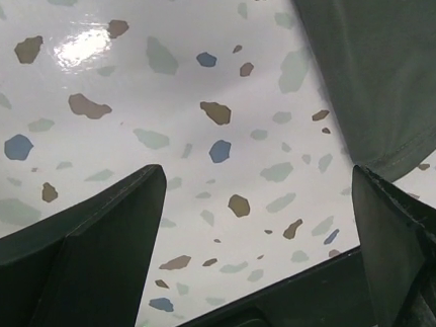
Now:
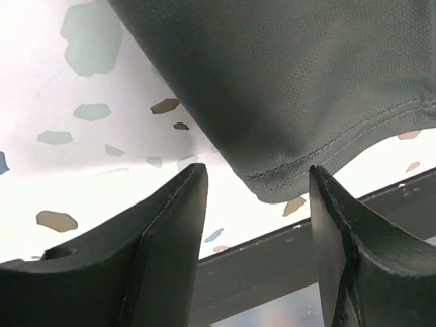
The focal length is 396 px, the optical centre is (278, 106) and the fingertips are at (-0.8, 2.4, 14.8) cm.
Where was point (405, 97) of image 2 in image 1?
out of view
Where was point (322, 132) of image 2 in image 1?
[407, 132]
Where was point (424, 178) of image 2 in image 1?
out of view
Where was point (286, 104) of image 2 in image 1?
[385, 111]
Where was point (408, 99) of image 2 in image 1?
out of view
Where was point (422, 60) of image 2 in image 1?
out of view
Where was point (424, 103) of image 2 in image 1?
out of view
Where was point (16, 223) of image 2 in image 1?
[217, 204]
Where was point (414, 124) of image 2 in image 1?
out of view
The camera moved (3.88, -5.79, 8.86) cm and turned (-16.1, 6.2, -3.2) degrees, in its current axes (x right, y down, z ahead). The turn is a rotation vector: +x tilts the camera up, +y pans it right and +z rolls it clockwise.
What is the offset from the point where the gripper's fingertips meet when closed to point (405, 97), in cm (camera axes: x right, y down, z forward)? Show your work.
In image 1: out of view, so can't triangulate
Depth by eye ~ 14.8 cm
Right of the camera = (x - centre x) * depth / focal length = (405 - 278) * 14.8 / 396 = 4.7 cm
Down from the camera = (y - centre y) * depth / focal length = (97 - 106) * 14.8 / 396 = -0.3 cm
Offset = (right, down, depth) - fingertips = (4.7, -0.3, 14.8) - (-0.8, 2.4, 14.8) = (5.5, -2.7, 0.0) cm
Between the fingers? no
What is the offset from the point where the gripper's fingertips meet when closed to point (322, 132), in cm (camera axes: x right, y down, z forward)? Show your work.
In image 1: (407, 132)
Lens distortion: small
Corrected for the turn = (407, 132) rotated by (16.1, -6.2, 3.2) degrees = (364, 26)
Parallax in y = 26 - 132 = -106 px
Pixels from centre = 26 - 106 = -80 px
Depth = (focal length * move down - pixels from centre * move ahead) / parallax = (396 * (-5.79) - (-80) * 8.86) / (-106) = (-2292.84 - (-708.8)) / (-106) = -1584.04 / (-106) = 14.9 cm
Right of the camera = (x - centre x) * depth / focal length = (322 - 278) * 14.9 / 396 = 1.7 cm
Down from the camera = (y - centre y) * depth / focal length = (132 - 106) * 14.9 / 396 = 1.0 cm
Offset = (right, down, depth) - fingertips = (1.7, 1.0, 14.9) - (-0.8, 2.4, 14.8) = (2.5, -1.4, 0.1) cm
Between the fingers? maybe
